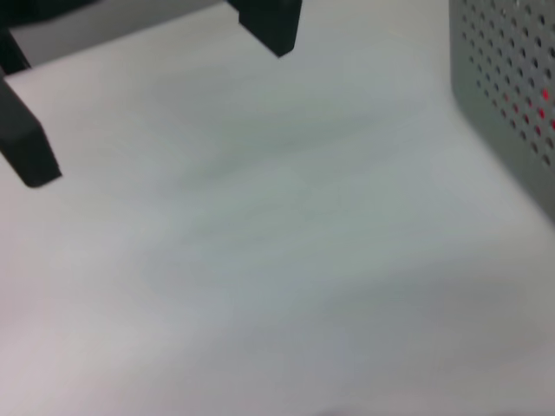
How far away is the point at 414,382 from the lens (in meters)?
0.228

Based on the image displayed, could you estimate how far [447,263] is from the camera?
10.52 inches

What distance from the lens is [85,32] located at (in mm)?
642

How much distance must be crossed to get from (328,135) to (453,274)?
5.49 inches

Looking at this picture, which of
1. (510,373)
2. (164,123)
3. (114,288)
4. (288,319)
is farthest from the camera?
(164,123)

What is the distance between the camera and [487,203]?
289mm

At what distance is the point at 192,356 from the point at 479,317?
138 millimetres

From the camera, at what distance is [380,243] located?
0.285 m

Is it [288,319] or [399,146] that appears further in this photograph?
[399,146]

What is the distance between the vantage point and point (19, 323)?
0.298 meters

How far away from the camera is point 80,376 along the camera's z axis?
266 millimetres

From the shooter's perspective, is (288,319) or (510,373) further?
(288,319)

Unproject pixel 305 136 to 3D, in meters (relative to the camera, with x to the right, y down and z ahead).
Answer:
(0.016, -0.052, 0.365)

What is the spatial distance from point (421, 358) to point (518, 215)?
0.324 ft

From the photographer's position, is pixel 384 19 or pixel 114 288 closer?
pixel 114 288

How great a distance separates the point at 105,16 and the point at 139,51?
15.9 centimetres

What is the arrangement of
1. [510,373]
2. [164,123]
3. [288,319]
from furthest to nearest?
[164,123] → [288,319] → [510,373]

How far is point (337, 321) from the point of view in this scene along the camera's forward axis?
0.842 ft

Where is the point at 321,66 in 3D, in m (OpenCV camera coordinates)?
(0.031, -0.117, 0.424)

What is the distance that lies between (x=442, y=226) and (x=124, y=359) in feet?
0.590

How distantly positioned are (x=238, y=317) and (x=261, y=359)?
0.028 m

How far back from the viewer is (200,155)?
37.5cm

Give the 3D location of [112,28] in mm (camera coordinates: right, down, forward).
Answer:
(-206, -222, 642)
